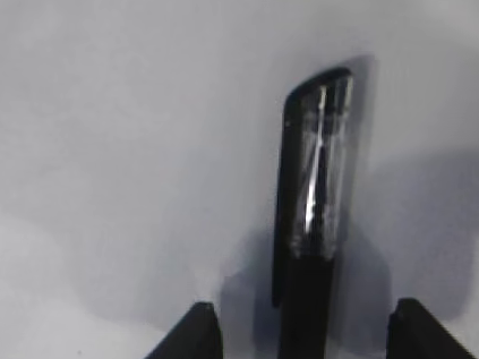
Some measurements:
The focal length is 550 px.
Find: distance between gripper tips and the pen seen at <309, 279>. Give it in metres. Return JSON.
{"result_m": 0.012}
